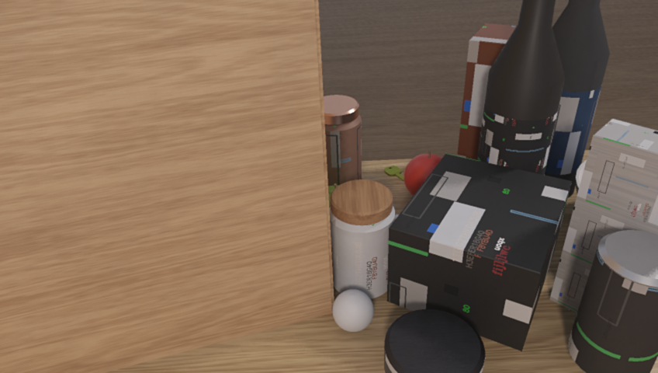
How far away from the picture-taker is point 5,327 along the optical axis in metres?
0.413

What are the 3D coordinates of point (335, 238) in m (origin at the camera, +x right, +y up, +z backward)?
(0.006, -0.051, -0.498)

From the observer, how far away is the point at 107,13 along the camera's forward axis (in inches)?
12.56

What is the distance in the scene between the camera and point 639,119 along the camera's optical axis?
2.433 metres

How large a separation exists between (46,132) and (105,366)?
0.767 ft

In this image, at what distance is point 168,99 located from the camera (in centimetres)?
35.8

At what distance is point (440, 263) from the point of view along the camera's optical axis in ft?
1.528

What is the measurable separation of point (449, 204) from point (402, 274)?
0.082m

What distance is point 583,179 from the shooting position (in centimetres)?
44.1

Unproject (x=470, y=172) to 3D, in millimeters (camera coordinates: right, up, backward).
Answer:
(152, 15, -549)

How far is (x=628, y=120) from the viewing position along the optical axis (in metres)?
2.425

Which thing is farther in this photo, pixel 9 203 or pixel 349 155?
pixel 349 155

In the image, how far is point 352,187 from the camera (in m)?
0.506

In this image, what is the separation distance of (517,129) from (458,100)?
225.5 cm

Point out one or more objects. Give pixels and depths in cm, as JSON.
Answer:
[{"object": "ball", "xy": [353, 310], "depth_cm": 47.4}, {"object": "box", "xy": [477, 245], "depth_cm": 44.8}, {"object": "key", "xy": [393, 172], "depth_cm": 73.5}, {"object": "jar", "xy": [361, 236], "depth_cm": 48.0}]

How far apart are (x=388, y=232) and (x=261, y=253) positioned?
0.407 feet

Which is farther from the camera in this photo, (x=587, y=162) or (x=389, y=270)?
(x=389, y=270)

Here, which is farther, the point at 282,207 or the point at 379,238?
the point at 379,238
